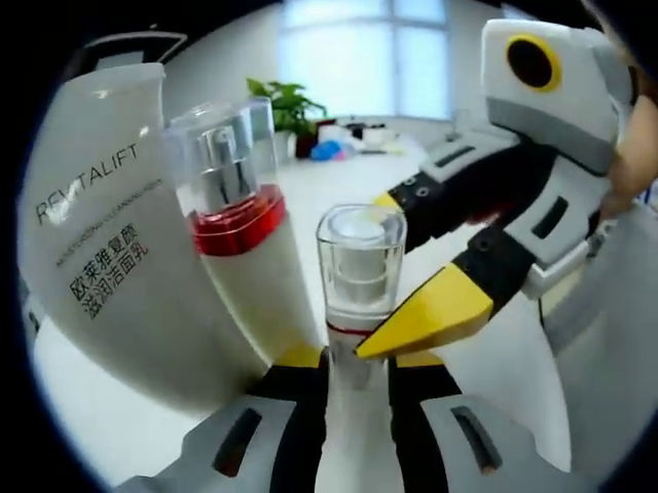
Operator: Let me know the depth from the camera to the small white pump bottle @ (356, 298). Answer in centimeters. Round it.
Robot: approximately 7 cm
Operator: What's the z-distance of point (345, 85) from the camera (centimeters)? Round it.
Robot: approximately 160 cm
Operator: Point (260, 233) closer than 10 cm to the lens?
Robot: yes
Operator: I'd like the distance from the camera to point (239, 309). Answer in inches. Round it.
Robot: approximately 3 in
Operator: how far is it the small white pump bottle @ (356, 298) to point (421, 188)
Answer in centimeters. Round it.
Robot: approximately 6 cm
